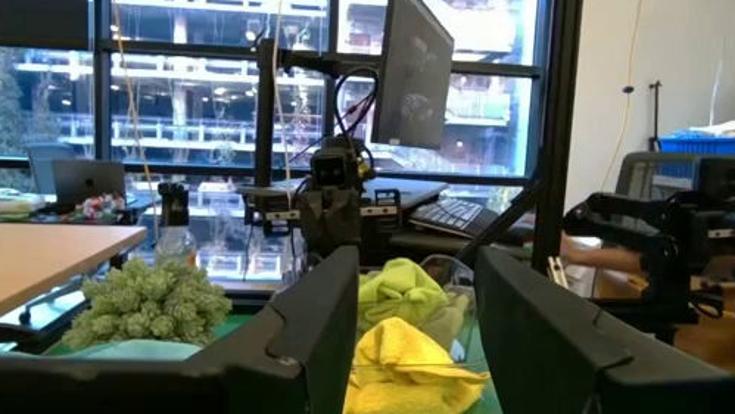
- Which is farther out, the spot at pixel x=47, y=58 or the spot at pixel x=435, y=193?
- The spot at pixel x=47, y=58
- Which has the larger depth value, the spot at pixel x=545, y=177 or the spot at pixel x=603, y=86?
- The spot at pixel x=603, y=86
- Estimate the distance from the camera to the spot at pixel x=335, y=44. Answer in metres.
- 3.14 m
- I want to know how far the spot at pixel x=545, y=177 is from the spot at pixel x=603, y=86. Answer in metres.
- 2.78 m
